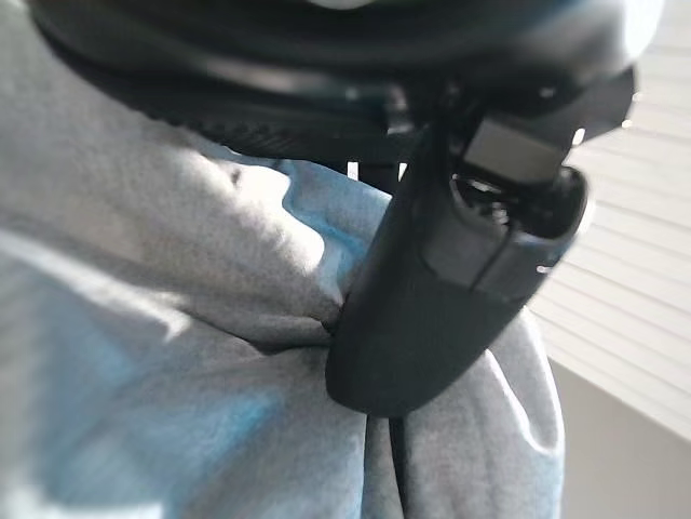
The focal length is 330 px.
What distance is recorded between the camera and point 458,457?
0.246ft

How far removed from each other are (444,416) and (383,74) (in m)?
0.071

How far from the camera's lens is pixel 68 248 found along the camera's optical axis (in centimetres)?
6.6

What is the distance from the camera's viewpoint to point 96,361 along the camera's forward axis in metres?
0.063

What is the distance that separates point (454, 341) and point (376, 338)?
1.6 cm

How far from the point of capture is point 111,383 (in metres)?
0.063

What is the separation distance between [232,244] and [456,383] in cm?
6.0

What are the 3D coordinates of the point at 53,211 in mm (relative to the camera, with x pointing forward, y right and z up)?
(64, -61, 12)

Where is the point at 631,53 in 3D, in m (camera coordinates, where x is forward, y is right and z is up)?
(0.047, 0.039, 0.032)

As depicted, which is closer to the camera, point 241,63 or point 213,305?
point 241,63

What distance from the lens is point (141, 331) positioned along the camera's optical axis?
6.7 cm

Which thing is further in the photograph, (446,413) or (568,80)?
(446,413)

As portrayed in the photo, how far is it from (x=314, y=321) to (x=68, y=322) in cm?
4.8

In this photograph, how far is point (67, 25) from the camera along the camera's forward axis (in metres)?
0.047

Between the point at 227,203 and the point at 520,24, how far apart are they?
5.8 cm

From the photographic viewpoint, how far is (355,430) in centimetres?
7.4

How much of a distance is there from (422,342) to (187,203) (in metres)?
0.056

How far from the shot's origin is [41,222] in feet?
0.210

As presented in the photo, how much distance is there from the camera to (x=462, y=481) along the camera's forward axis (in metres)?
0.075

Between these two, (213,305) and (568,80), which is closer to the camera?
(568,80)

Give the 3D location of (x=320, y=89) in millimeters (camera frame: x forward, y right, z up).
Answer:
(50, -6, 28)
